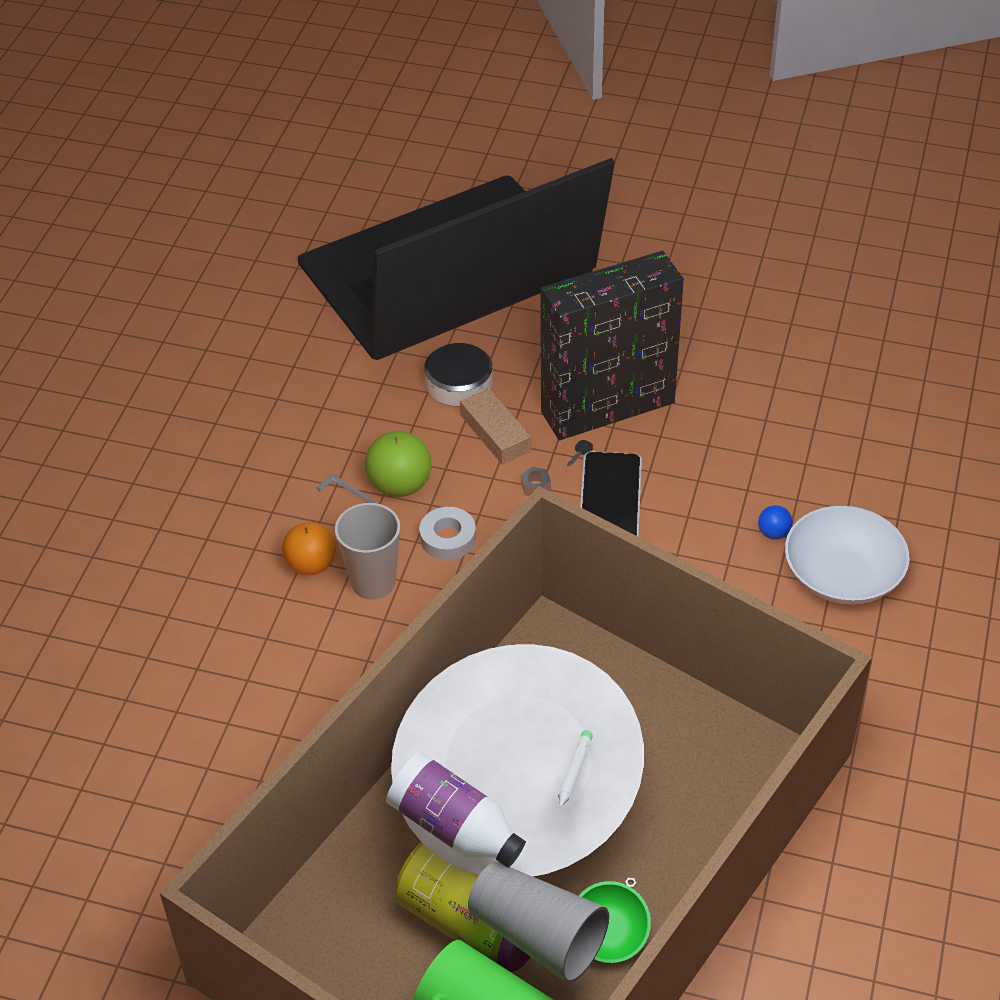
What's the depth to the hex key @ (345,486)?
2.26 metres

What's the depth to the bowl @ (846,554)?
2.18 metres

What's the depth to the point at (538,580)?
2.12 metres

